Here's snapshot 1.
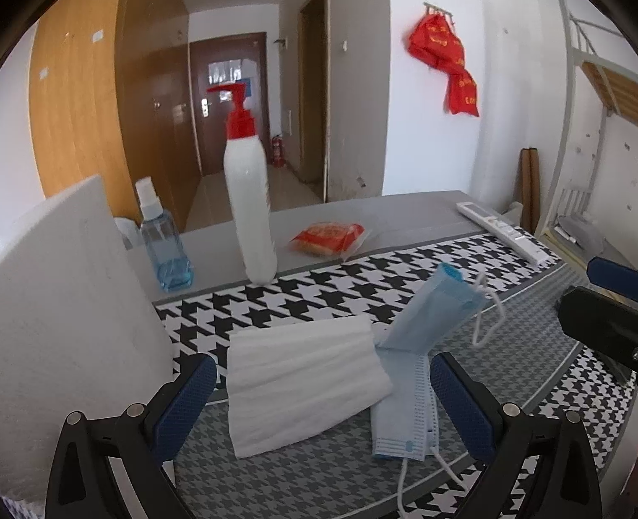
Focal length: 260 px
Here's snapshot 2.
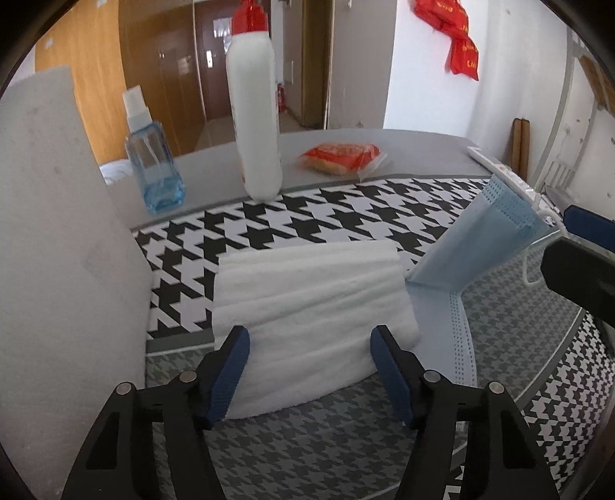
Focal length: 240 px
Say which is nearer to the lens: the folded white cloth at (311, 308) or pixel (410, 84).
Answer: The folded white cloth at (311, 308)
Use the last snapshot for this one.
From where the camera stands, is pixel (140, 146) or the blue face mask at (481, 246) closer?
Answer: The blue face mask at (481, 246)
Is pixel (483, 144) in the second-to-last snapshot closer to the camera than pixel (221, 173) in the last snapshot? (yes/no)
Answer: No
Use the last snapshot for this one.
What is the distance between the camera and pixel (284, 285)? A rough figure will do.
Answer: 136 mm
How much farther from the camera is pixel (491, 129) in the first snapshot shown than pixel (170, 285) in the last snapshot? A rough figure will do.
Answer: 1151 mm
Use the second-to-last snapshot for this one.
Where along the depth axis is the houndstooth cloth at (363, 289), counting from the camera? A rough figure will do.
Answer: 260 mm
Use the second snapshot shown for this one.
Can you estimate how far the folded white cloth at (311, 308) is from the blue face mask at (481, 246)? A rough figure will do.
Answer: 97 mm
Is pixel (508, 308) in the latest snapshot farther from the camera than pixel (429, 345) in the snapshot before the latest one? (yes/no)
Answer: No
